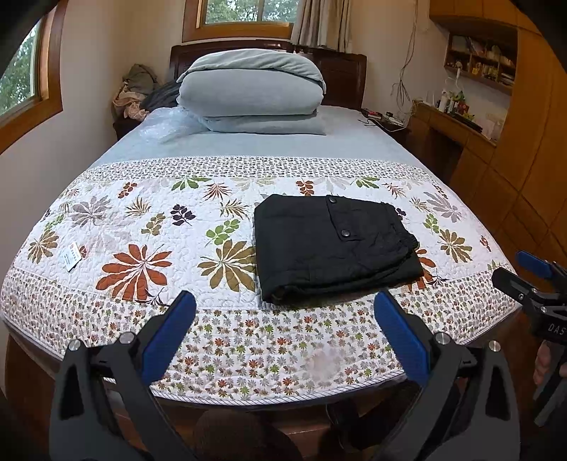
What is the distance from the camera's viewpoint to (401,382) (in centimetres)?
30.1

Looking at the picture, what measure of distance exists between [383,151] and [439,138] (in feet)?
4.755

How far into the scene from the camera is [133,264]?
37.1 cm

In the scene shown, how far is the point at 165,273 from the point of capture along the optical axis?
370mm

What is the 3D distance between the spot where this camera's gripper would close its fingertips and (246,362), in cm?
22.9

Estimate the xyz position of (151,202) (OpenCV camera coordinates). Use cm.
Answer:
(-38.4, -9.0, 53.6)

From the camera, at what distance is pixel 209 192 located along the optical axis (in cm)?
60.3

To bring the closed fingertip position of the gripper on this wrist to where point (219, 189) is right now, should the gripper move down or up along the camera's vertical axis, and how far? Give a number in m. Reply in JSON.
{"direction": "up", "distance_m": 0.165}

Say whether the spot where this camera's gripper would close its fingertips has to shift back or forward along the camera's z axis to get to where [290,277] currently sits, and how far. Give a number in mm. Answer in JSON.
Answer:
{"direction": "forward", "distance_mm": 191}

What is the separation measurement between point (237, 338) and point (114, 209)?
1.675ft

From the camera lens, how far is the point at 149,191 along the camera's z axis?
57.3 cm

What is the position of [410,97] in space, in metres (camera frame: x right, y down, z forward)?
(1.375, -1.494, 1.753)

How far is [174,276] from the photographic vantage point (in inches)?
14.59

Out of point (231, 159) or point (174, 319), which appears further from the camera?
point (231, 159)

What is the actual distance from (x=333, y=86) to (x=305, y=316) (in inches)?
77.35

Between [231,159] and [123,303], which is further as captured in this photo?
[231,159]

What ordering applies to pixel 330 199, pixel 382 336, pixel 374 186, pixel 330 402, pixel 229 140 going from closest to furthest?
1. pixel 330 402
2. pixel 382 336
3. pixel 330 199
4. pixel 374 186
5. pixel 229 140

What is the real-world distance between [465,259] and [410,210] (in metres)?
0.237

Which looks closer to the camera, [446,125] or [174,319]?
[174,319]

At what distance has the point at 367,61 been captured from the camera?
1518 mm

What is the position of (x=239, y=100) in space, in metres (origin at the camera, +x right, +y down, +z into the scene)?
(-0.207, -0.606, 0.846)

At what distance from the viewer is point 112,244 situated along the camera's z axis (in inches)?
15.47

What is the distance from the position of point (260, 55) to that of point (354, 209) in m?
0.946

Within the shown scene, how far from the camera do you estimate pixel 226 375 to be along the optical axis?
26.6 cm

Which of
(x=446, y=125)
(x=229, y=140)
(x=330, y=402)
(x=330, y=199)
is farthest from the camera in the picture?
(x=446, y=125)

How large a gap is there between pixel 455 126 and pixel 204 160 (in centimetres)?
208.4

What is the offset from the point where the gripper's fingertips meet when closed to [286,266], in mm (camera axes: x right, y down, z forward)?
(2, 17, 207)
